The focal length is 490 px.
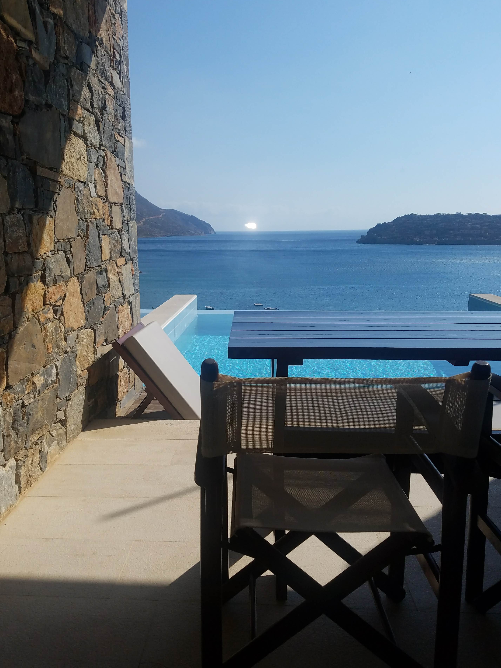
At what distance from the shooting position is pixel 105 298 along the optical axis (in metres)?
3.26

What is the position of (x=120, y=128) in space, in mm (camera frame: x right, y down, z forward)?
(-929, -1472, 3465)

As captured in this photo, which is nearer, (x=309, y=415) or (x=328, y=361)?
(x=309, y=415)

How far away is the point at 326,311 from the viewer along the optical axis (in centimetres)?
302

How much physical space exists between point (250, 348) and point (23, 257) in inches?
43.7

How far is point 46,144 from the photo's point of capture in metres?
2.30

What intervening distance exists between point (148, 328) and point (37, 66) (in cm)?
176

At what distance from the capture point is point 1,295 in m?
1.99

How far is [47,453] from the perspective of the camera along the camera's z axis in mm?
2440

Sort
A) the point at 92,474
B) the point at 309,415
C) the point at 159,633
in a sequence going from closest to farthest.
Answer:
1. the point at 309,415
2. the point at 159,633
3. the point at 92,474

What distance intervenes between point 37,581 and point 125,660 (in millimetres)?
496

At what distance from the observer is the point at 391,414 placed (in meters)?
0.97

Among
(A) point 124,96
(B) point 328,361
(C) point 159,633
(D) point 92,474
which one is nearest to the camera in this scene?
(C) point 159,633

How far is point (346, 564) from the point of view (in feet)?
5.52

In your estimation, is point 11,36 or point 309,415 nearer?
point 309,415

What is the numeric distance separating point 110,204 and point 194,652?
2740 mm

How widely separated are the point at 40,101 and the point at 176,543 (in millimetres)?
2006

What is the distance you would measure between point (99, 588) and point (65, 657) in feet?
0.93

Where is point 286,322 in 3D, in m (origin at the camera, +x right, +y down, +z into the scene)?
(0.18, -0.06, 2.46)

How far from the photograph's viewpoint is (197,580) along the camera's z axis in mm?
1590

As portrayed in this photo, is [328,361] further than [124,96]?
Yes

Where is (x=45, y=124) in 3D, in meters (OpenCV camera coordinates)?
(-0.96, -0.98, 2.28)

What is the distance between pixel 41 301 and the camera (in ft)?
7.68
